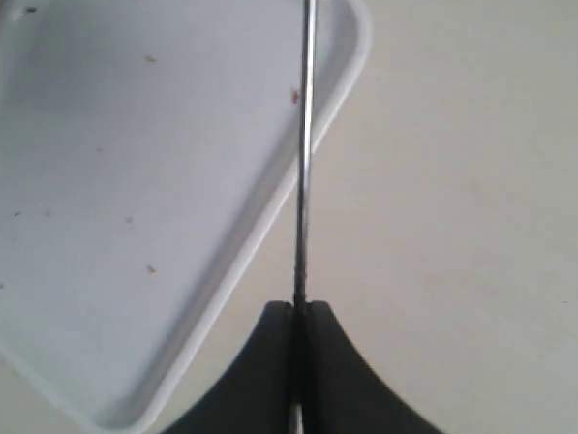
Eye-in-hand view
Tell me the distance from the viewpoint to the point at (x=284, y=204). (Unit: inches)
9.0 inches
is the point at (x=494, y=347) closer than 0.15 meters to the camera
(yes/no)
no
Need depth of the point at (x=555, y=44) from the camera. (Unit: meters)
0.197 meters
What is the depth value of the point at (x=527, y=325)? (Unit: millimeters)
199 millimeters
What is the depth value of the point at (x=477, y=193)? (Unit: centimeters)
20.5 centimeters
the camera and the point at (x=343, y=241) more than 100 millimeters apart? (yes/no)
yes
